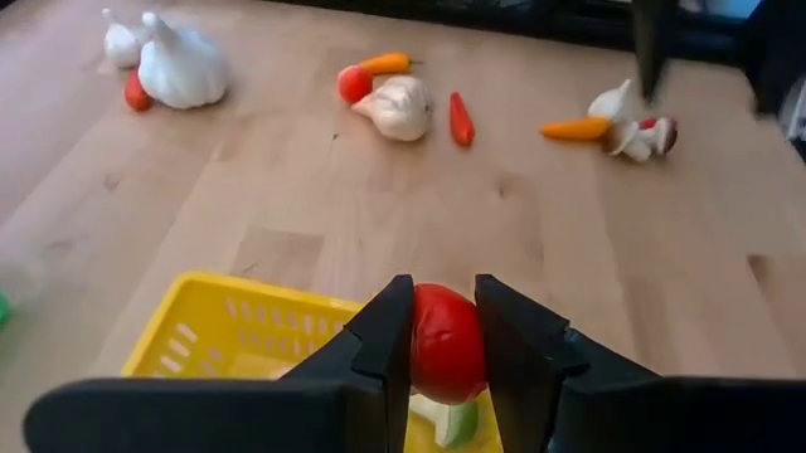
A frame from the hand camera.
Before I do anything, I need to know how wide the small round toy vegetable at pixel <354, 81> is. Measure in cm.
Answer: 2.7 centimeters.
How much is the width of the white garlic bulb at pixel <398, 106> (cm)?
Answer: 4.5 centimeters.
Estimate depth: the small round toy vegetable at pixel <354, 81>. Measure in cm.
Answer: 32.4 centimeters.
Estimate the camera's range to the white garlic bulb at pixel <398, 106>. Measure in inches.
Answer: 11.1 inches.
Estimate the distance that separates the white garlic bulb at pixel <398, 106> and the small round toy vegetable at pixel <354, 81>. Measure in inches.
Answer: 2.5 inches.
